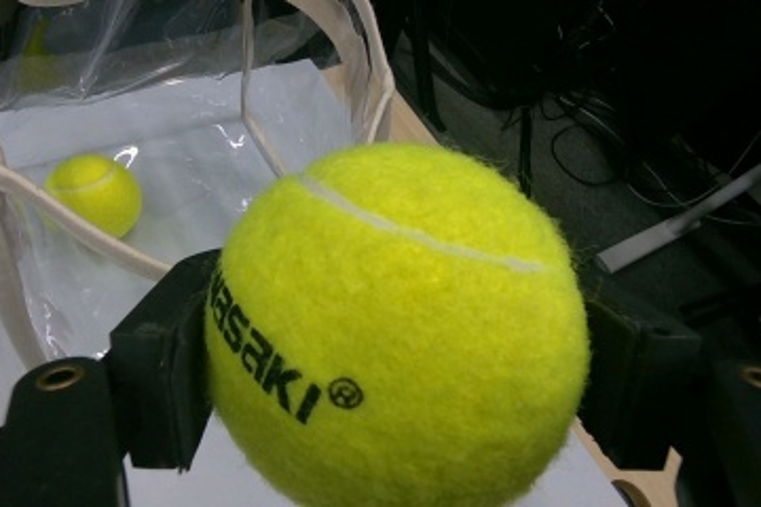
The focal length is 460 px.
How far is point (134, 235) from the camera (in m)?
0.379
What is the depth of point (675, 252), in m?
1.422
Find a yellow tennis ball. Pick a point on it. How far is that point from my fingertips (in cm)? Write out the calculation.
Where the fingertips would meet: pixel (378, 280), depth ~ 11.2 cm
Yellow tennis ball: pixel (398, 326), depth ~ 5.9 cm
Forward = object depth - fingertip depth = 5.9 - 11.2 = -5.3 cm
Right of the fingertips ~ -0.1 cm
Down from the fingertips ~ 0.3 cm
Distance = sqrt(forward**2 + right**2 + down**2) = sqrt((-5.3)**2 + (-0.1)**2 + 0.3**2) = 5.3 cm
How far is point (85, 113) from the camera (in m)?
0.423
